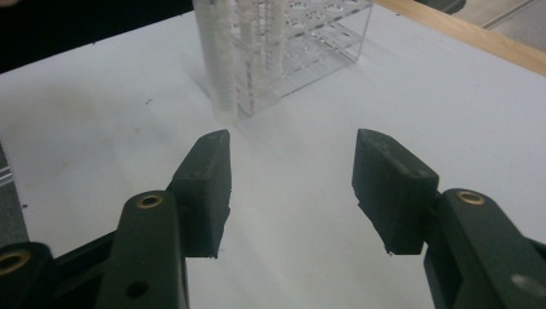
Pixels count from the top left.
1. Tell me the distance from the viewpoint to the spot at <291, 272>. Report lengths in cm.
18.9
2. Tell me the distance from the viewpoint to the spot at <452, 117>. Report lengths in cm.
27.8
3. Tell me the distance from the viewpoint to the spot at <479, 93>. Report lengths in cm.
29.9
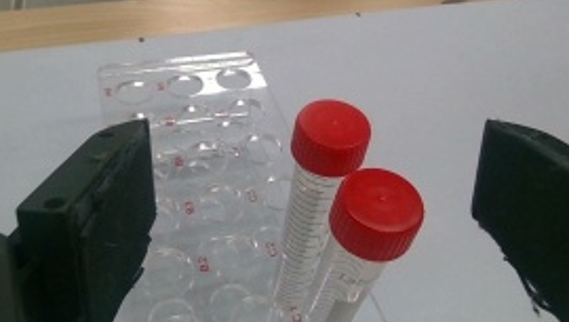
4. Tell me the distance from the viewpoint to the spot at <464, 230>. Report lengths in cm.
26.8
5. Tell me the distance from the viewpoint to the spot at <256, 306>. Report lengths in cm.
14.7
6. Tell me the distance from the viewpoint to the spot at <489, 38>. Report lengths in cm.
42.4
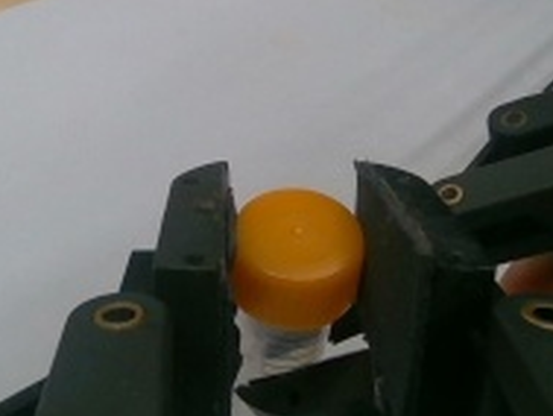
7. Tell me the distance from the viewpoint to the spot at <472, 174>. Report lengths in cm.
12.6
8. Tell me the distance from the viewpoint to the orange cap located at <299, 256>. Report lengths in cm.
9.4
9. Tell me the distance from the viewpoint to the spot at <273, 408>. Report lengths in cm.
10.6
